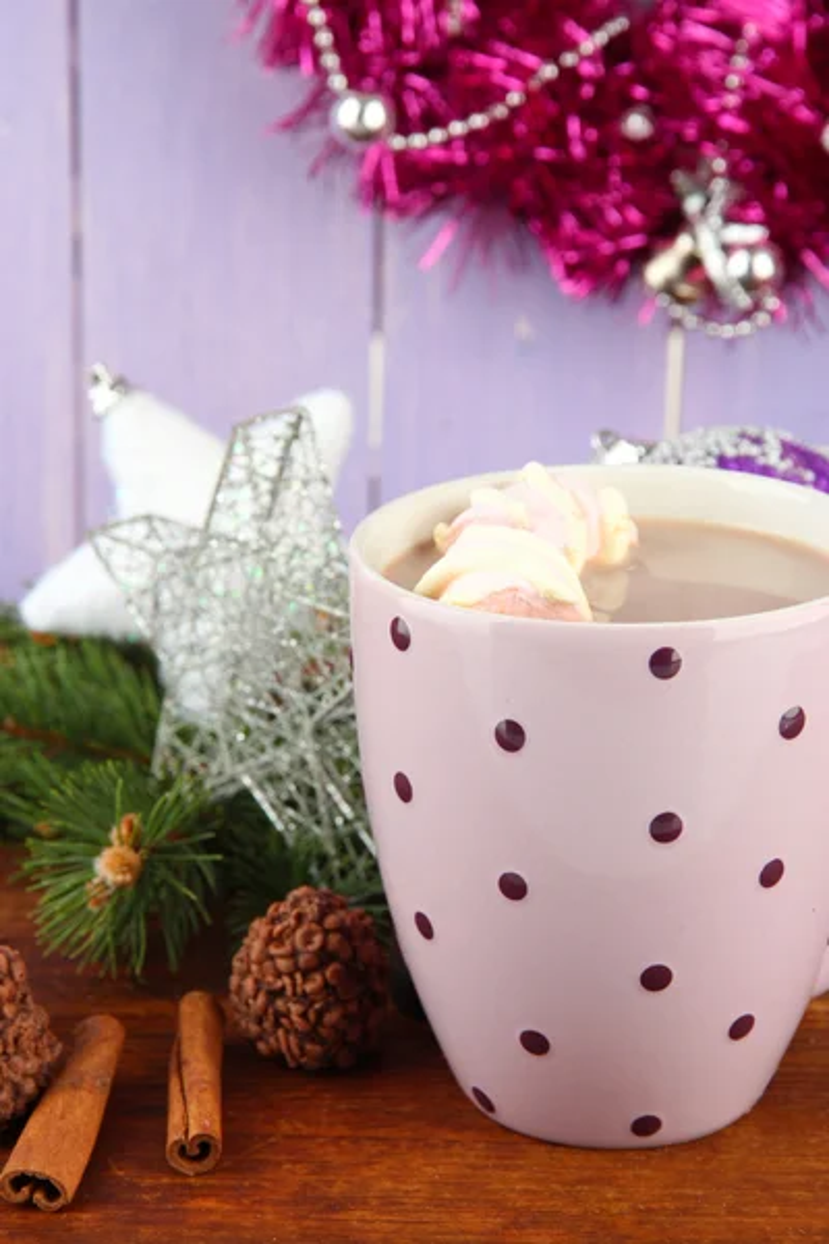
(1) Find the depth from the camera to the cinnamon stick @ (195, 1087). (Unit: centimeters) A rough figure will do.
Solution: around 47 centimeters
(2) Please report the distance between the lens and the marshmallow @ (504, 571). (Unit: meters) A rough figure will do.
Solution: around 0.45 meters
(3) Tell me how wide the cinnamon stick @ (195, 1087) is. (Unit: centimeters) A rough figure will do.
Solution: around 1 centimeter
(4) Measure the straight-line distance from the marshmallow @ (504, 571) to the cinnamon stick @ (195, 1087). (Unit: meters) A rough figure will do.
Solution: around 0.11 meters
